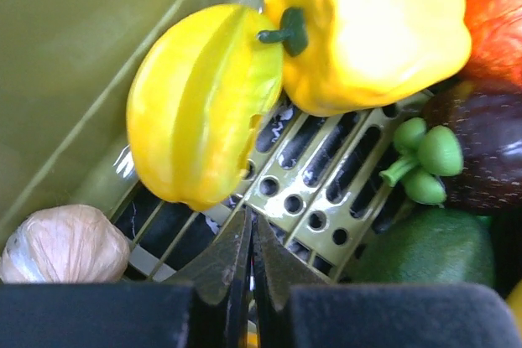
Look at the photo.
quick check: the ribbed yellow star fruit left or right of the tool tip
With respect to the fingers, the ribbed yellow star fruit is located on the left.
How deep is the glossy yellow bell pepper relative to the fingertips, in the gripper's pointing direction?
The fingertips would draw level with the glossy yellow bell pepper after a forward move of 5.0 centimeters.
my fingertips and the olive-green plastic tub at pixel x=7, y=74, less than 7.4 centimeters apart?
No.
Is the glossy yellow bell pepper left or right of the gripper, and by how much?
The arm's lateral step to align the jaws with the glossy yellow bell pepper is 4.8 centimeters right.
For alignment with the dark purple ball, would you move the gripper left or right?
From the hand's current position, the dark purple ball is to the right.
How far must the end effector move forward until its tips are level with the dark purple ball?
The axial distance from the jaws to the dark purple ball is 2.2 centimeters.
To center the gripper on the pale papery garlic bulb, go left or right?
To bring the tool in line with the pale papery garlic bulb, nudge it left.
